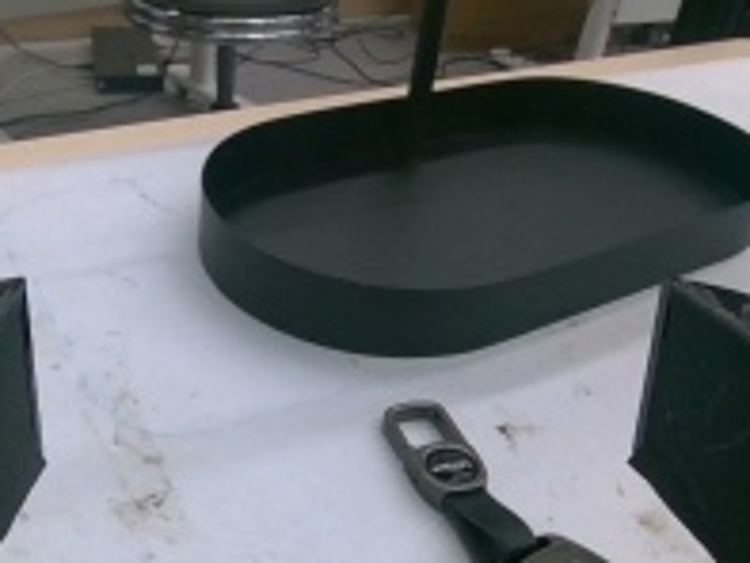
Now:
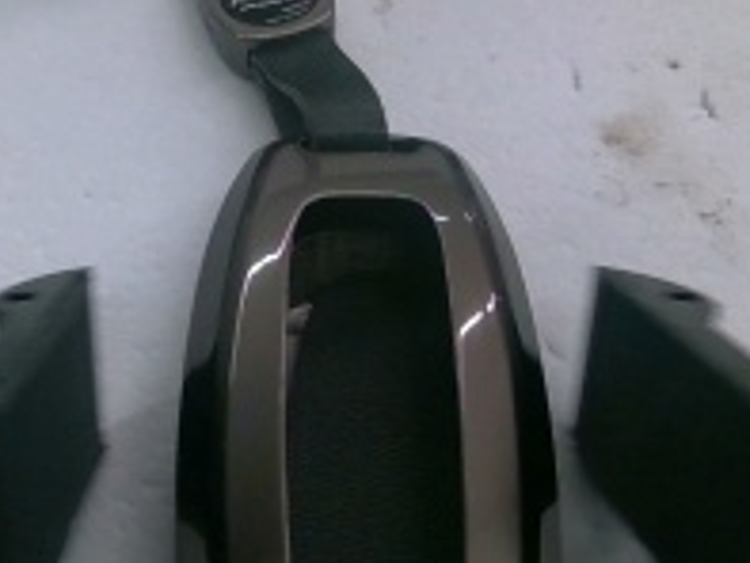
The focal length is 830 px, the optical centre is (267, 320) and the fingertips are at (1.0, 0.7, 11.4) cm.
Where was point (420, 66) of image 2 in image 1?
[536, 478]
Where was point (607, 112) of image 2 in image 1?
[639, 509]
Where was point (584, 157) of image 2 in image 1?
[631, 532]
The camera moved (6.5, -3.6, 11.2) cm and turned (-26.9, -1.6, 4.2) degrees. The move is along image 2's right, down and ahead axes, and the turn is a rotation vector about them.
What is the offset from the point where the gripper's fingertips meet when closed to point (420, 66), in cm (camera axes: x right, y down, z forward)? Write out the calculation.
In image 1: (536, 478)
Lens distortion: small
Without the rotation = (536, 478) rotated by (26.9, 1.6, -4.2) degrees = (567, 58)
Shift in x = 567 - 420 = 147 px
Pixels from centre = 567 - 267 = 300 px
Depth = (focal length * move right - pixels from centre * move ahead) / shift = (830 * 6.5 - 300 * 11.2) / 147 = (5395 - 3360) / 147 = 2035 / 147 = 13.8 cm
Right of the camera = (x - centre x) * depth / focal length = (420 - 267) * 13.8 / 830 = 2.5 cm
Down from the camera = (y - centre y) * depth / focal length = (66 - 320) * 13.8 / 830 = -4.2 cm
From the fingertips = (right, down, depth) - fingertips = (2.5, -4.2, 13.8) - (1.0, 0.7, 11.4) = (1.5, -4.9, 2.4) cm
Would the fingertips close on that exact spot? no
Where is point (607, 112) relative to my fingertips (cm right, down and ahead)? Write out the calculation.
In image 1: (639, 509)
Lens distortion: small
Without the rotation = (639, 509) rotated by (26.9, 1.6, -4.2) degrees = (671, 82)
Shift in x = 671 - 607 = 64 px
Pixels from centre = 671 - 267 = 404 px
Depth = (focal length * move right - pixels from centre * move ahead) / shift = (830 * 6.5 - 404 * 11.2) / 64 = (5395 - 4524.8) / 64 = 870.2 / 64 = 13.6 cm
Right of the camera = (x - centre x) * depth / focal length = (607 - 267) * 13.6 / 830 = 5.6 cm
Down from the camera = (y - centre y) * depth / focal length = (112 - 320) * 13.6 / 830 = -3.4 cm
From the fingertips = (right, down, depth) - fingertips = (5.6, -3.4, 13.6) - (1.0, 0.7, 11.4) = (4.6, -4.1, 2.2) cm
Would the fingertips close on that exact spot? no
